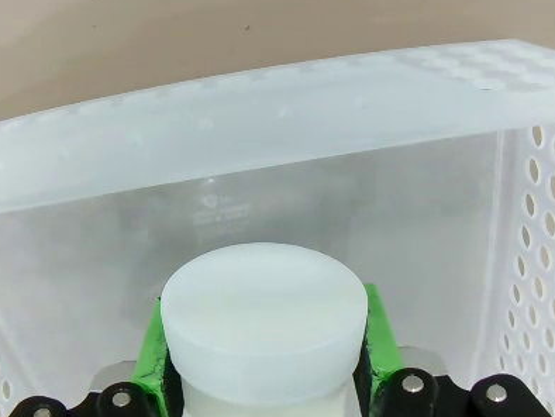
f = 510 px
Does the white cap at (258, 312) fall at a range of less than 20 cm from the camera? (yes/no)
Yes
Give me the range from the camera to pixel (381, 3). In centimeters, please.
13.0
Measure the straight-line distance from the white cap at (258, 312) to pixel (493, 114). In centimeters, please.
7.5
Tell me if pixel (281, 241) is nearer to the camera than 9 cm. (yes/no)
No
